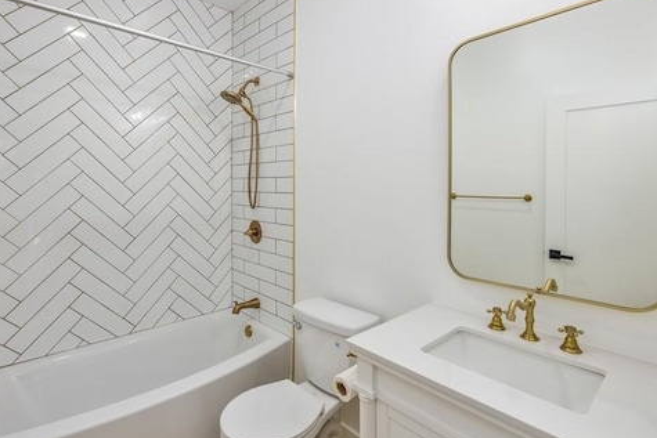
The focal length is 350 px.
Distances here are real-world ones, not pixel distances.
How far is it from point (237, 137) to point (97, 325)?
1.49 m

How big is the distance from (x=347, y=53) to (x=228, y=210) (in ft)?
4.73

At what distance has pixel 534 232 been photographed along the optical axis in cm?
122

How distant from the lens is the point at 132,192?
6.80ft

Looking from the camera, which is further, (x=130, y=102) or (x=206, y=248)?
(x=206, y=248)

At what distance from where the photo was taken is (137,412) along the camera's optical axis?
4.74 ft

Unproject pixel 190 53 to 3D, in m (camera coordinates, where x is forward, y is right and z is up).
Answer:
(2.24, -0.95, 1.14)

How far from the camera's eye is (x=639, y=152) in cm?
101

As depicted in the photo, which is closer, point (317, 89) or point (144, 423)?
point (144, 423)

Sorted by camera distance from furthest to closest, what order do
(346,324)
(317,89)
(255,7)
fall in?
(255,7)
(317,89)
(346,324)

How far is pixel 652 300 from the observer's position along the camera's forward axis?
1.02 metres

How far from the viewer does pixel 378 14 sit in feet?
5.17

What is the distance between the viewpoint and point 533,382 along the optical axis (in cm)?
112

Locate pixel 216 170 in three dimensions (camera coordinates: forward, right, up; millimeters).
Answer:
(2456, -825, 360)

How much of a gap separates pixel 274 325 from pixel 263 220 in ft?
2.22

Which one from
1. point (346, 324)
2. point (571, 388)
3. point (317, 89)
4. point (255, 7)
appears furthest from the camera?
point (255, 7)

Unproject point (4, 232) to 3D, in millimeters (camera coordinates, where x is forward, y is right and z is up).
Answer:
(1675, -1668, -68)

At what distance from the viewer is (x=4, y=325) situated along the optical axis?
66.8 inches

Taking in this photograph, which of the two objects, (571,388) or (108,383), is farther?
(108,383)

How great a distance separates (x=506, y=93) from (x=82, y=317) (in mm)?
2386

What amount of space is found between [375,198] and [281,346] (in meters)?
1.05

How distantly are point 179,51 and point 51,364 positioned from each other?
198cm

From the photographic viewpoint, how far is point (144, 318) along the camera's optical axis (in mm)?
2182
